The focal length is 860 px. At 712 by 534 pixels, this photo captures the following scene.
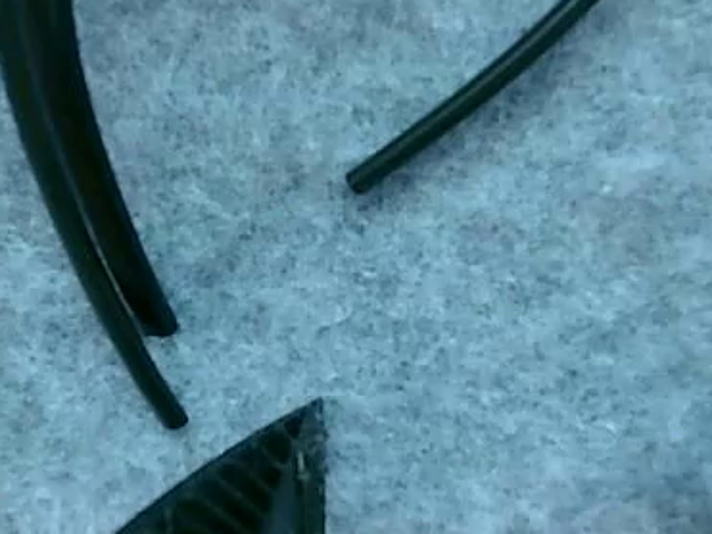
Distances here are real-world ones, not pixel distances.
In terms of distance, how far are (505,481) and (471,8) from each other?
6.2 centimetres

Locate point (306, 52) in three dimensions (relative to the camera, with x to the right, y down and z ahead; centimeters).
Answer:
(-0.6, -2.7, 11.2)

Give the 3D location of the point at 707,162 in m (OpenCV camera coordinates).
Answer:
(0.043, -0.013, 0.107)

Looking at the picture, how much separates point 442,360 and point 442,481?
0.057 feet

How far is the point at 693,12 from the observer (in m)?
0.104

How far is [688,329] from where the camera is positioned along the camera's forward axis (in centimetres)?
11.0

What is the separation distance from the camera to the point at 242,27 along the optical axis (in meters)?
0.112

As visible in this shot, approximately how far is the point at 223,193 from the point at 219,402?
30mm

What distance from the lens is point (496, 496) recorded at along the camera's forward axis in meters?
0.118

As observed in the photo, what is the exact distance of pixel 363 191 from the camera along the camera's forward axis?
0.364ft

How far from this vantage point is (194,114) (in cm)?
11.5

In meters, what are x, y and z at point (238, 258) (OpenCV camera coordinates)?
(-0.016, -0.001, 0.118)

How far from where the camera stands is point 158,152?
0.117 metres

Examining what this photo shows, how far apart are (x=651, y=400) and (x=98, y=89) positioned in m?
0.084

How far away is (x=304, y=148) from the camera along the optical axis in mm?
114

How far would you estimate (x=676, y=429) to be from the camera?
11.3cm

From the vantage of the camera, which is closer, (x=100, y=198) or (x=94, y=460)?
(x=100, y=198)

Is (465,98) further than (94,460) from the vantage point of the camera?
No

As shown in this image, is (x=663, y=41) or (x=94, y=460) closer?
(x=663, y=41)

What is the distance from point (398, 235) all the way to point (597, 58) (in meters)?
0.033

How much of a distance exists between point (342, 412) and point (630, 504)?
0.134 feet
